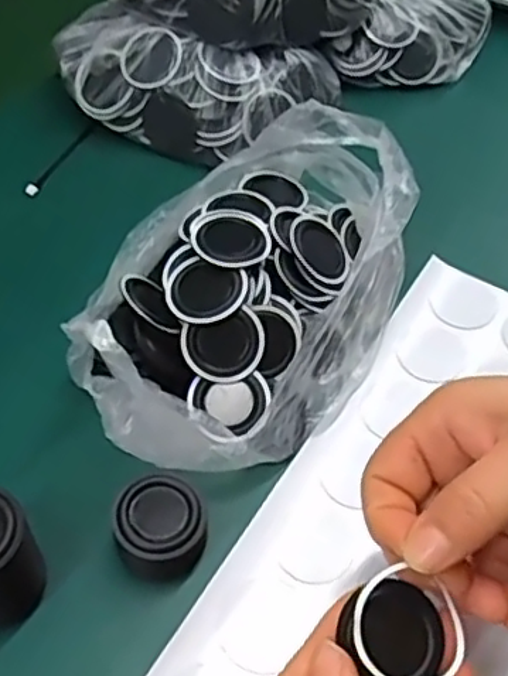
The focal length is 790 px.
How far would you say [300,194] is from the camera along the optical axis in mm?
447

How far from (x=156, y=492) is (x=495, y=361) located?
0.191 metres

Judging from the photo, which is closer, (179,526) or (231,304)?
(179,526)

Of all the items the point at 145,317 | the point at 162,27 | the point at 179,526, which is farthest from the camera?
the point at 162,27

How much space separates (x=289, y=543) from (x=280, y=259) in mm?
142

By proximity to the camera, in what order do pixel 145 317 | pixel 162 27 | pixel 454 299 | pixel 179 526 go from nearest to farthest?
1. pixel 179 526
2. pixel 145 317
3. pixel 454 299
4. pixel 162 27

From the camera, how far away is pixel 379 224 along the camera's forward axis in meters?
0.385

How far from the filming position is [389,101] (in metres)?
0.541

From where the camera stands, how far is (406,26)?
1.722 ft

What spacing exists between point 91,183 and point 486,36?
29.6 centimetres

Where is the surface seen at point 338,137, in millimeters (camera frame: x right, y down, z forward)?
(44, -103, 409)

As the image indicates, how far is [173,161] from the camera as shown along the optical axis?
494mm

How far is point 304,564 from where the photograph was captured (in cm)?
34.3

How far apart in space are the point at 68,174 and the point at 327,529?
0.270 m

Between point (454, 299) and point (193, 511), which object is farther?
point (454, 299)

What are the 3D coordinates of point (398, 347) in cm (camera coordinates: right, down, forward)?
(7.4, 0.5, 40.7)

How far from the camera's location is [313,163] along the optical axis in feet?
1.422

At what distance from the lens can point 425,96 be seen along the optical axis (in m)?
0.544

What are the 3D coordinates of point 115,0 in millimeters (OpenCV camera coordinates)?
(-86, -210, 490)

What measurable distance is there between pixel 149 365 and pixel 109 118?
0.642 feet

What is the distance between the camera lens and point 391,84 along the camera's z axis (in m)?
0.539

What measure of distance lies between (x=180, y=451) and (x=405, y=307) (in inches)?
6.01

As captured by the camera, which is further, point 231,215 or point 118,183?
point 118,183
